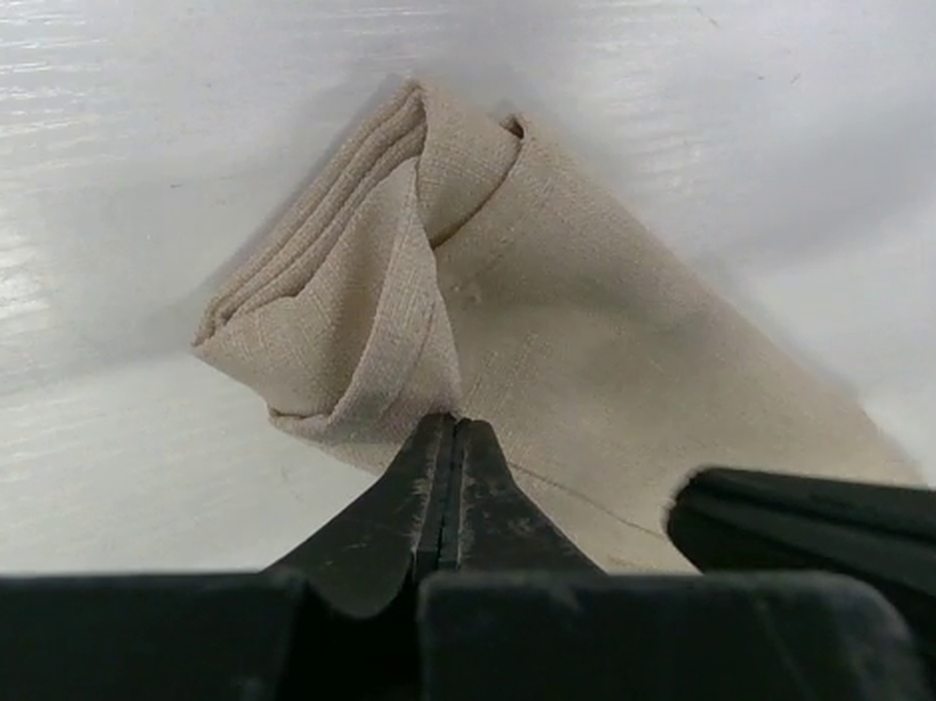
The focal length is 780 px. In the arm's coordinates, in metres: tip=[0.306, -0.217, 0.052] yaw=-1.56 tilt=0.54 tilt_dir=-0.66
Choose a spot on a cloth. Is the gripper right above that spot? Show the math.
Cloth: at (453, 269)
Where the gripper would land: (401, 340)
Gap right in the image ≈ 0.009 m
Gap up in the image ≈ 0.021 m
Image right, in the arm's axes = (cos(yaw), sin(yaw)) = (cos(-1.56), sin(-1.56)) = (0.011, -1.000)
Image up, in the arm's axes = (-sin(yaw), cos(yaw)) = (1.000, 0.011)
Move = gap right × image right + gap up × image up = 0.009 × (0.011, -1.000) + 0.021 × (1.000, 0.011) = (0.021, -0.009) m
Goal = tip + move = (0.306, -0.217) + (0.021, -0.009) = (0.327, -0.226) m
Length of the move = √(0.021² + (-0.009)²) = 0.023 m
Lined up (within 0.02 m)? 0.023 ≥ 0.02, so no
